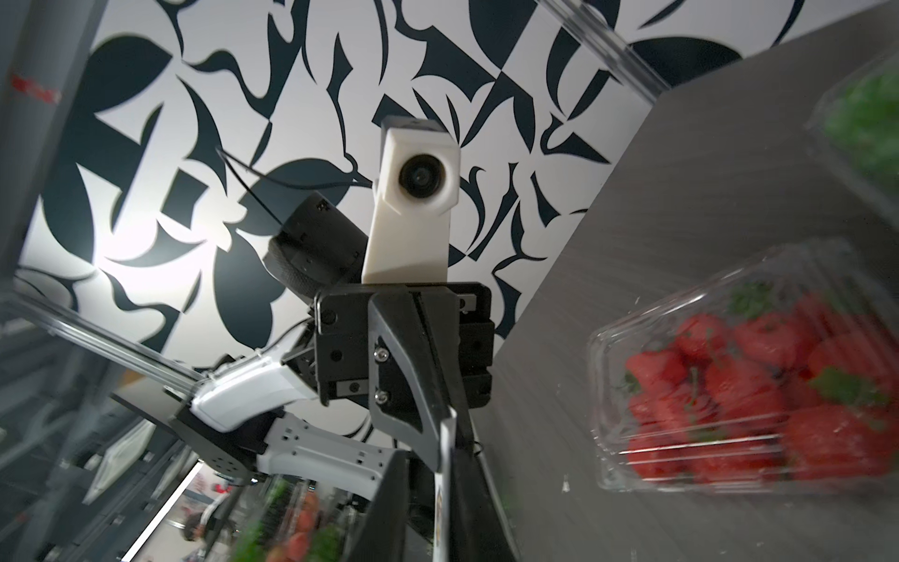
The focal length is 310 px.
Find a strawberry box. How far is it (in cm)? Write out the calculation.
Pixel: (744, 379)
Endpoints: (743, 264), (743, 491)
Apparent span = 491 - 264 = 227 px
Actual span ~ 16.3 cm
Depth = focal length * actual span / apparent span = 310 * 16.3 / 227 = 22.3 cm
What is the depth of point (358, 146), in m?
0.629
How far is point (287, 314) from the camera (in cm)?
68.6
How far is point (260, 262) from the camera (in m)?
0.656
